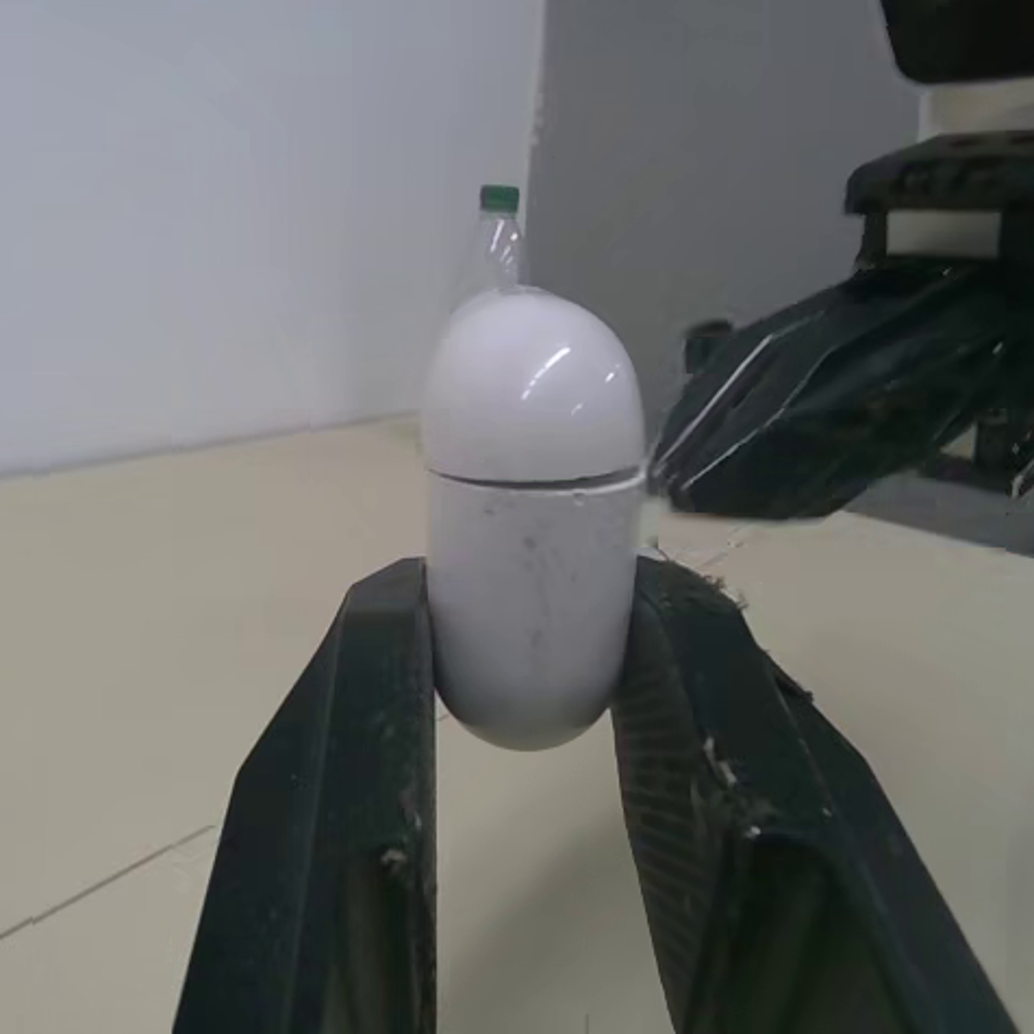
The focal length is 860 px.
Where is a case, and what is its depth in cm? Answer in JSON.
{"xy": [528, 524], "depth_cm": 7.6}
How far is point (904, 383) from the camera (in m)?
0.128
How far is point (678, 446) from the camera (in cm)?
11.2
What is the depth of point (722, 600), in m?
0.081
